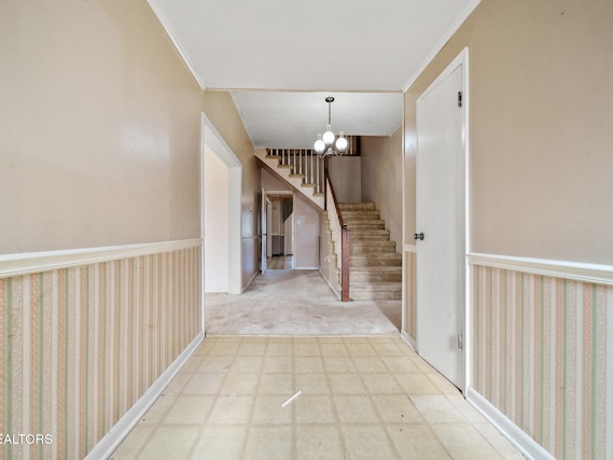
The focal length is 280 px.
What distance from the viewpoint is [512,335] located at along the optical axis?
1278mm

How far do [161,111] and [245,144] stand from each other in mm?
2893

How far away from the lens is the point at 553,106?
1.06 meters

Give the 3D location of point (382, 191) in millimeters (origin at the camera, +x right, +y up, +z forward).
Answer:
(1479, 755, 5408)

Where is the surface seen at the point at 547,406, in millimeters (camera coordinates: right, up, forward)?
(947, -694, 1112)

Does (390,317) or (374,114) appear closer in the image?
(390,317)

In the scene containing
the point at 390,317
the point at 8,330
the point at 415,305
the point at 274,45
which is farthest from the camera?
the point at 390,317

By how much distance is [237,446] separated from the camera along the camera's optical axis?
4.00 ft

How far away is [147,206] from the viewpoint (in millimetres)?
1437

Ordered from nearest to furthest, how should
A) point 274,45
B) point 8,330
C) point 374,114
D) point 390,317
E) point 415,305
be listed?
point 8,330 < point 274,45 < point 415,305 < point 390,317 < point 374,114

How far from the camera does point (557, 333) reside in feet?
3.52

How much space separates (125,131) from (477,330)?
2.02m

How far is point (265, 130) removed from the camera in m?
4.40

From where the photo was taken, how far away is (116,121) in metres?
1.18

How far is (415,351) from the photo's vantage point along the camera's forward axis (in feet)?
7.18

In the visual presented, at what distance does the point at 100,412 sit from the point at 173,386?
0.60 m

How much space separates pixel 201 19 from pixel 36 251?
1510mm

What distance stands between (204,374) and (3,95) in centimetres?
172

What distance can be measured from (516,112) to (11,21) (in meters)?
1.80

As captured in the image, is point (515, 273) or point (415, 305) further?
point (415, 305)

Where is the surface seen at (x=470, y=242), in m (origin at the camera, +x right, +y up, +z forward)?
(0.91, -0.07, 1.56)

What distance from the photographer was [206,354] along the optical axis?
6.88 ft

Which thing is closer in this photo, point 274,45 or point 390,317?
point 274,45
